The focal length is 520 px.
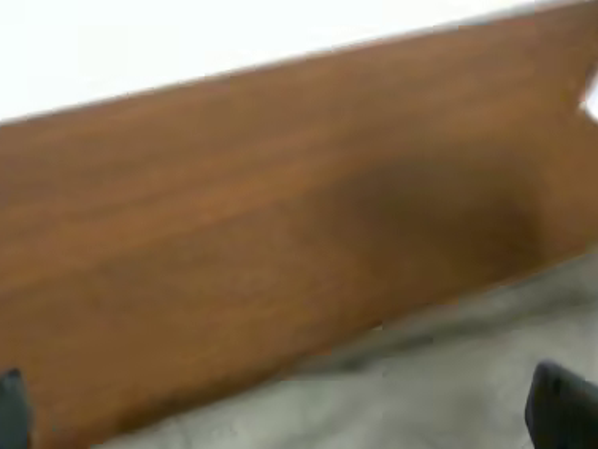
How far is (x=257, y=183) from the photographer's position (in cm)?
43.2

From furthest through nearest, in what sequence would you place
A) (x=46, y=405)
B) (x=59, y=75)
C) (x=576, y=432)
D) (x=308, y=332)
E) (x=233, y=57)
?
(x=233, y=57) > (x=59, y=75) > (x=308, y=332) > (x=46, y=405) > (x=576, y=432)

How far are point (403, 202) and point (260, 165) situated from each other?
0.419 feet

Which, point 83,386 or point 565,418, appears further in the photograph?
point 83,386

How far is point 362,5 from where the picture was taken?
1.672 feet

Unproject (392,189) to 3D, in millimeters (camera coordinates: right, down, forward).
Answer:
(82, -31, 455)

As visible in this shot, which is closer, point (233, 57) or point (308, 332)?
point (308, 332)

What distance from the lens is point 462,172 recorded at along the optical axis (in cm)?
48.1

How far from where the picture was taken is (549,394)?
9.0cm

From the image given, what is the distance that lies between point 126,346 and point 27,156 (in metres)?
0.181

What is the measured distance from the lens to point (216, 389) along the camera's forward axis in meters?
0.343

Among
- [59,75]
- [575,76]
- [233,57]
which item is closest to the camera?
[59,75]

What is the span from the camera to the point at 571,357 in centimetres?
40.1

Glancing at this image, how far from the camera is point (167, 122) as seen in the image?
44.8cm

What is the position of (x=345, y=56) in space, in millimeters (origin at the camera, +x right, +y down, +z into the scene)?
(48, -176, 534)

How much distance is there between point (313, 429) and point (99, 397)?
0.453ft

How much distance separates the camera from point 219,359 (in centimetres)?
35.3

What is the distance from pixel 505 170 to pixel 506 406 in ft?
0.729

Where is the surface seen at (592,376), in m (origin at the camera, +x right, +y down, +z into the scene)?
(0.221, 0.115, 0.395)

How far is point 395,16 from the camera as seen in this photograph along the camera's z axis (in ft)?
1.800

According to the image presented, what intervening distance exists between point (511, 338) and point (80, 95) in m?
0.406

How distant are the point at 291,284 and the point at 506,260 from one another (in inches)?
7.36

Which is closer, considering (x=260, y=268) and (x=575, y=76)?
(x=260, y=268)
